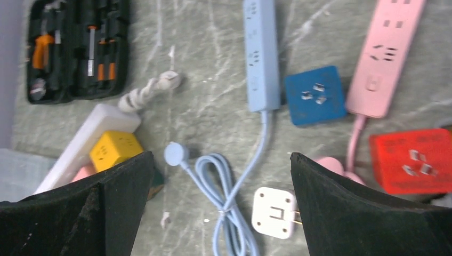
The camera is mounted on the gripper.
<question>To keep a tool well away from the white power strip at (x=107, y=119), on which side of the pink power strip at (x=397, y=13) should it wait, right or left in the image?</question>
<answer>right</answer>
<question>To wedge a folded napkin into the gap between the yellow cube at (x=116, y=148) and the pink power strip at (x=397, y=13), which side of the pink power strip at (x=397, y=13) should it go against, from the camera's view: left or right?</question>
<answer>left</answer>
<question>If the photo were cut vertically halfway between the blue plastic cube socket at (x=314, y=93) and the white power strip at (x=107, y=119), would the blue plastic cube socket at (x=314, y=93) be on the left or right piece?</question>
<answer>right</answer>
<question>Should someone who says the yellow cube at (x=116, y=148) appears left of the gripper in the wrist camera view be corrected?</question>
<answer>no</answer>
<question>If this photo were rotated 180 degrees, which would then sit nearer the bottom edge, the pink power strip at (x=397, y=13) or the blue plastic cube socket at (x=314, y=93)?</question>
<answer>the pink power strip</answer>
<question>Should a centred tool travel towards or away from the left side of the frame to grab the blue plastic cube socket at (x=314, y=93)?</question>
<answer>away from</answer>
